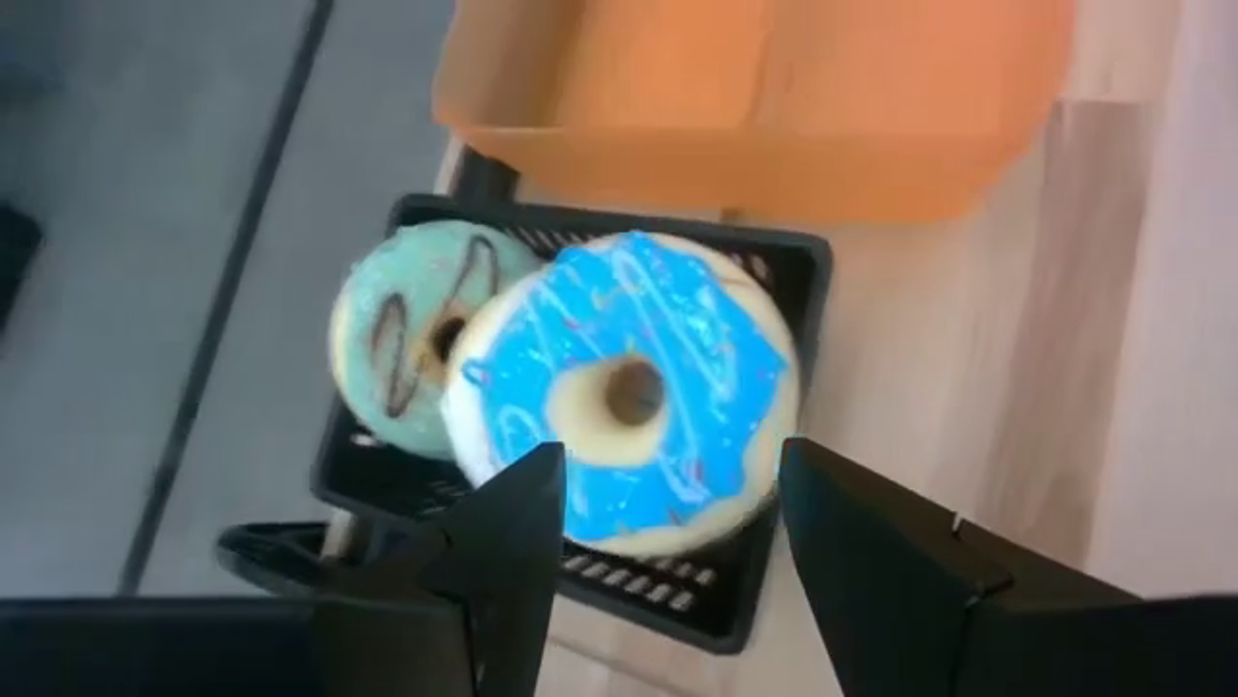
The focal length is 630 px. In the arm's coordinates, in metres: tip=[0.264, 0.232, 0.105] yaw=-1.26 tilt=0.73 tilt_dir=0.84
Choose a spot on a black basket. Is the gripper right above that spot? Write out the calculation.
Black basket: at (689, 597)
Where the gripper would land: (737, 478)
Offset right in the picture ~ -0.023 m
Offset up in the picture ~ -0.029 m
Picture right, in the arm's axes = (cos(yaw), sin(yaw)) = (cos(-1.26), sin(-1.26)) = (0.306, -0.952)
Picture up, in the arm's axes = (-sin(yaw), cos(yaw)) = (0.952, 0.306)
Move = offset right * picture right + offset up * picture up = -0.023 * (0.306, -0.952) + (-0.029) * (0.952, 0.306) = (-0.035, 0.013) m
Target = tip + move = (0.264, 0.232) + (-0.035, 0.013) = (0.229, 0.245) m
Length of the move = sqrt((-0.035)**2 + 0.013**2) = 0.037 m
Lined up (within 0.02 m)? 0.037 >= 0.02, so no
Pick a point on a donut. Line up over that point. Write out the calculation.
Donut: at (625, 357)
Where the gripper would land: (737, 478)
Offset right in the picture ~ -0.026 m
Offset up in the picture ~ 0.030 m
Picture right, in the arm's axes = (cos(yaw), sin(yaw)) = (cos(-1.26), sin(-1.26)) = (0.306, -0.952)
Picture up, in the arm's axes = (-sin(yaw), cos(yaw)) = (0.952, 0.306)
Move = offset right * picture right + offset up * picture up = -0.026 * (0.306, -0.952) + 0.030 * (0.952, 0.306) = (0.021, 0.034) m
Target = tip + move = (0.264, 0.232) + (0.021, 0.034) = (0.285, 0.266) m
Length of the move = sqrt(0.021**2 + 0.034**2) = 0.040 m
Lined up already (within 0.02 m)? 0.040 >= 0.02, so no
